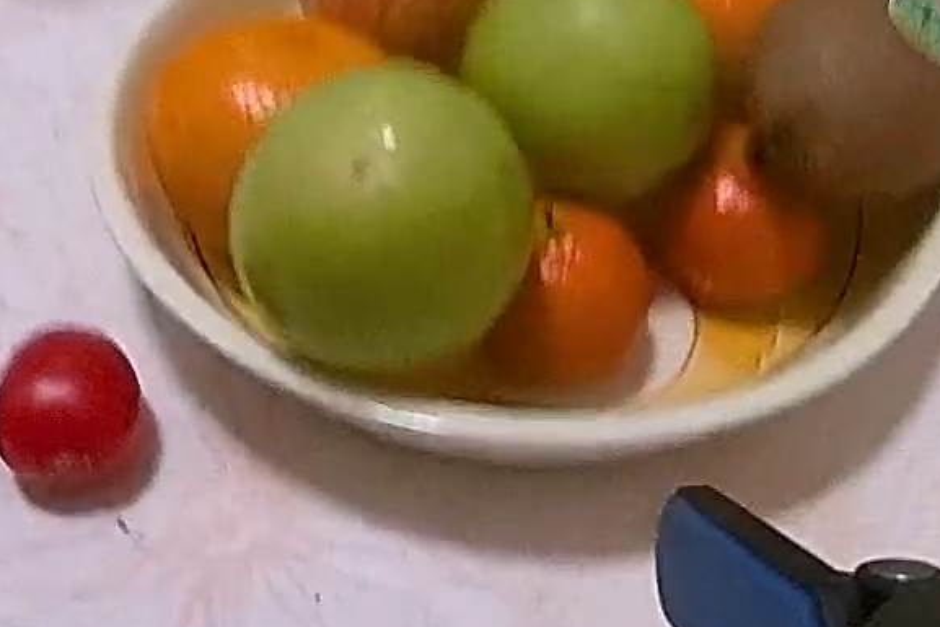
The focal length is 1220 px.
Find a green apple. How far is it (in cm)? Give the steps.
Pixel: (386, 201)
Opposite edges: (238, 270), (529, 173)
Span in the image = sqrt((529 - 238)^2 + (270 - 173)^2) = 307 px
True span ≈ 5.1 cm
Depth = focal length * true span / span in the image = 1220 * 5.1 / 307 = 20.3 cm
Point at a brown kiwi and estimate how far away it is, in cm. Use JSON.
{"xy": [857, 75], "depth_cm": 21.3}
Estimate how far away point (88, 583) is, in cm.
21.9
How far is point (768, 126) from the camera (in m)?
0.221
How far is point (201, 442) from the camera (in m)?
0.241
